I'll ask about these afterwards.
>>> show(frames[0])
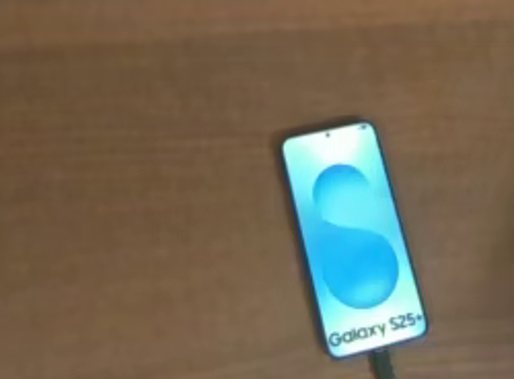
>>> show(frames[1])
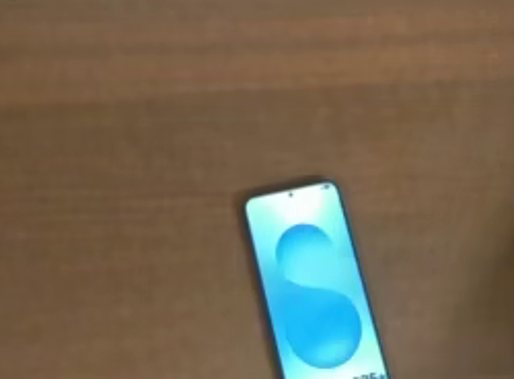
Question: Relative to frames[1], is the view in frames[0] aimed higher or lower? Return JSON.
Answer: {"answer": "lower"}

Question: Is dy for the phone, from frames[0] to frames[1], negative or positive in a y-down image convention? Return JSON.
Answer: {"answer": "positive"}

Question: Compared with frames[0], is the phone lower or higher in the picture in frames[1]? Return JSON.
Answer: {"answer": "lower"}

